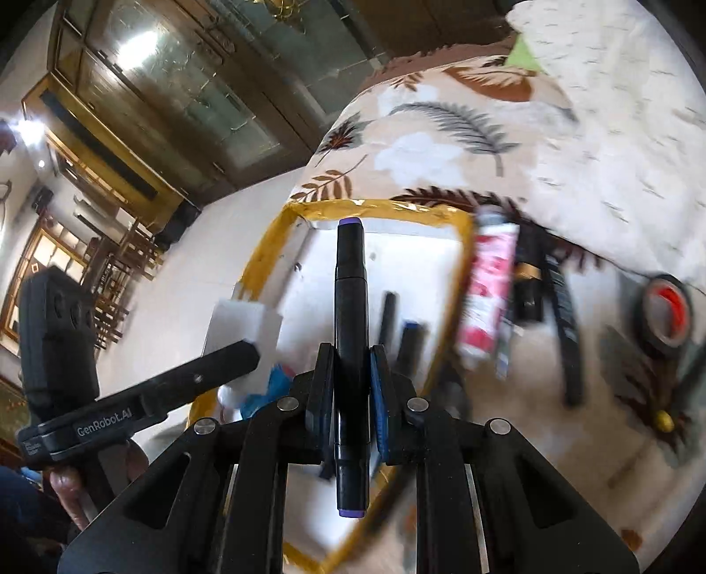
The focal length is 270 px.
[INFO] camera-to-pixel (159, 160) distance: 1.78m
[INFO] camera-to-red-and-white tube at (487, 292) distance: 0.16m
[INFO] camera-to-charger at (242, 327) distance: 0.16m
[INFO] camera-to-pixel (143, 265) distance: 2.42m
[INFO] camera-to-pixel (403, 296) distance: 0.21m
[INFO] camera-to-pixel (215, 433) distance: 0.06m
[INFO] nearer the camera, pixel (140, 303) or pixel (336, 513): pixel (336, 513)
